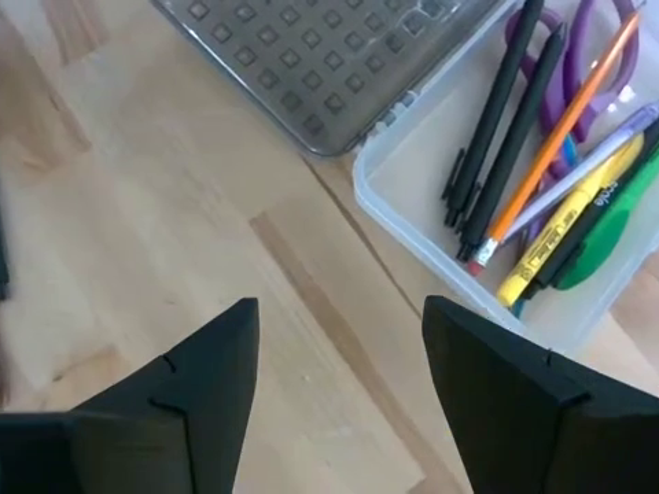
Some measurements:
Does the camera see pixel (41, 250) from a shorter distance than pixel (356, 44)?
=> Yes
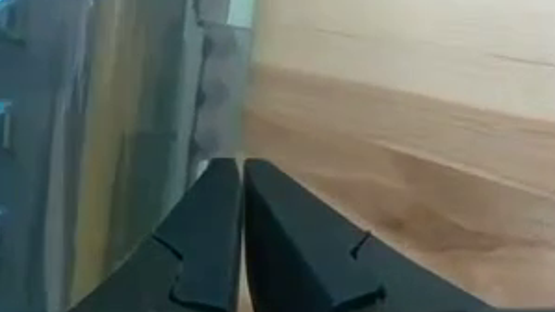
Does the camera see pixel (82, 4) from a shorter distance than pixel (333, 86)?
=> Yes
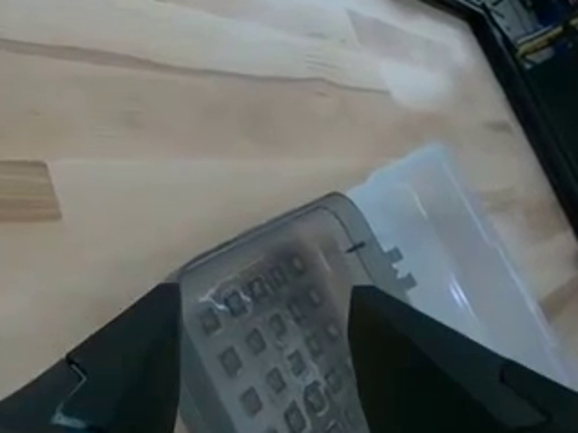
Does the camera see pixel (187, 71) from a shorter distance than pixel (96, 196)?
=> No
